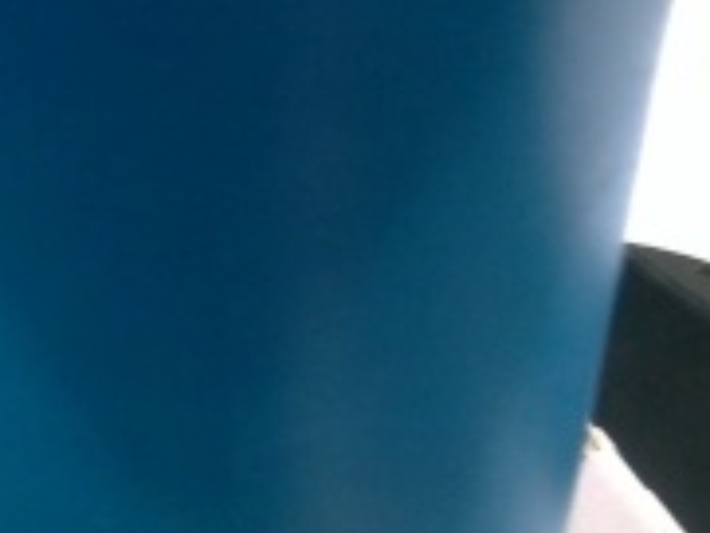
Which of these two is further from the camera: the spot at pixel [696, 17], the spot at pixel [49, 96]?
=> The spot at pixel [696, 17].
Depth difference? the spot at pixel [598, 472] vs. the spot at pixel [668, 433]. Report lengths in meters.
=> About 0.069 m.
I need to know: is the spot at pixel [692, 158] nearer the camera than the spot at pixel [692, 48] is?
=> Yes.
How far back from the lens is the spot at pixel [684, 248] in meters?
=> About 0.204 m.
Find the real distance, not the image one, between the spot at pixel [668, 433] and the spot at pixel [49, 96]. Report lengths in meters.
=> About 0.070 m.
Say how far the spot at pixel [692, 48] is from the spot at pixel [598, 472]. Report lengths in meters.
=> About 0.162 m.
